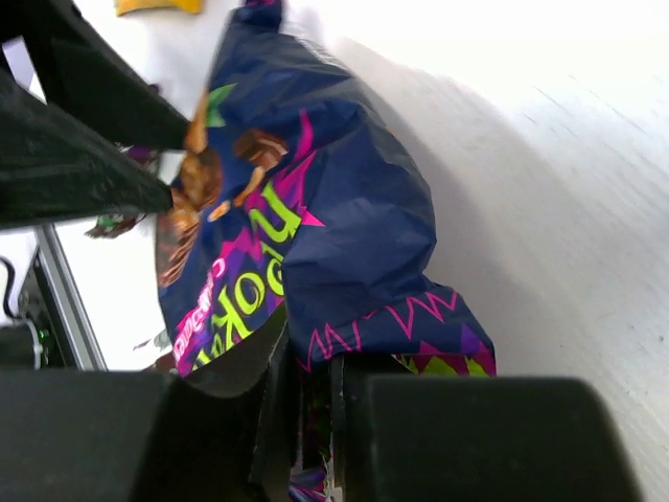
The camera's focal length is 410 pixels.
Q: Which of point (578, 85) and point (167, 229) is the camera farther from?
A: Point (167, 229).
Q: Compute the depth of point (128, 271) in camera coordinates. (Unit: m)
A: 0.353 m.
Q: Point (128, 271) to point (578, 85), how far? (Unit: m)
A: 0.346 m.
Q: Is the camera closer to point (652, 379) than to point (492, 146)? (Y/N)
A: Y.
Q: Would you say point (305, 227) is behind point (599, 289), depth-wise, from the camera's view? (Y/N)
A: N.
